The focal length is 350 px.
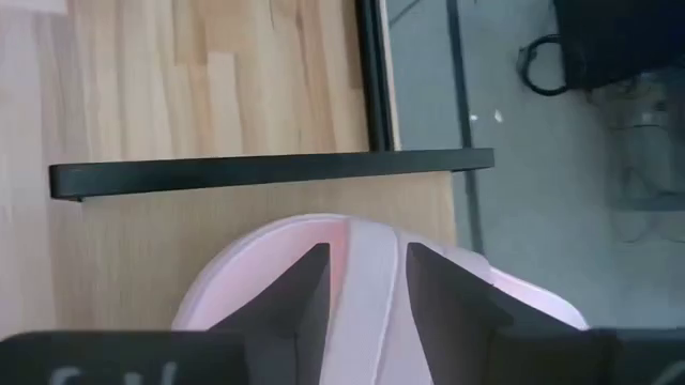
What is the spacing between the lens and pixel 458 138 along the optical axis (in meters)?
1.515

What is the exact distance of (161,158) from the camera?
281mm

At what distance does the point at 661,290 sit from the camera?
87.55 inches

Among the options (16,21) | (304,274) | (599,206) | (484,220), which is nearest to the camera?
(304,274)

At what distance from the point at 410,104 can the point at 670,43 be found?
117.1 centimetres

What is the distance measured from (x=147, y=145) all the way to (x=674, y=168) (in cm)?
260.7

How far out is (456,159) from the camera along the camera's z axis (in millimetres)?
198

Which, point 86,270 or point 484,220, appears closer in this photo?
point 86,270

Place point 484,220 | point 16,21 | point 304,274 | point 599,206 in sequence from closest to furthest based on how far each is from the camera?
point 304,274
point 16,21
point 484,220
point 599,206

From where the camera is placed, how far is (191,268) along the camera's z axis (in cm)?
28.6

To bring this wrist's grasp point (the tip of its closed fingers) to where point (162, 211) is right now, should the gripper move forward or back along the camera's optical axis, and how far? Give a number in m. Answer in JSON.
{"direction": "forward", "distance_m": 0.170}

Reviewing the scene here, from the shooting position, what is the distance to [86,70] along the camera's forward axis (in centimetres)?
26.0

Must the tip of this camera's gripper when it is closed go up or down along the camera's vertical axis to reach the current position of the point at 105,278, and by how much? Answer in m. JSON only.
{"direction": "down", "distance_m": 0.045}

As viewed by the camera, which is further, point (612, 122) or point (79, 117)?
point (612, 122)

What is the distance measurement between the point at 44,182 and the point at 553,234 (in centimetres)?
202.8

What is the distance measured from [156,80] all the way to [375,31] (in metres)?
0.218

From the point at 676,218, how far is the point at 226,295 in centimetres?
317.4

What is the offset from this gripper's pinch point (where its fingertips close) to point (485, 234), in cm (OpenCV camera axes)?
(64.4, 16.4, 145.3)

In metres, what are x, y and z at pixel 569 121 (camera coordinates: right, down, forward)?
(1.252, -0.399, 1.871)

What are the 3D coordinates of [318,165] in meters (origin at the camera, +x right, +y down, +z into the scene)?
(-0.010, -0.014, 0.163)

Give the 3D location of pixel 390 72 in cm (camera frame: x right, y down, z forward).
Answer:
(5.4, -13.4, 38.0)

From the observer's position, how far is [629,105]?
2.054 metres

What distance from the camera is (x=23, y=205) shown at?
240 mm

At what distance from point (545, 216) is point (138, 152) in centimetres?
191.1

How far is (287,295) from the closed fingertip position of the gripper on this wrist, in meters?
0.045

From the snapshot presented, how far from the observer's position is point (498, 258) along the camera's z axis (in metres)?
1.593

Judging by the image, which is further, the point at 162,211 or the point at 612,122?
the point at 612,122
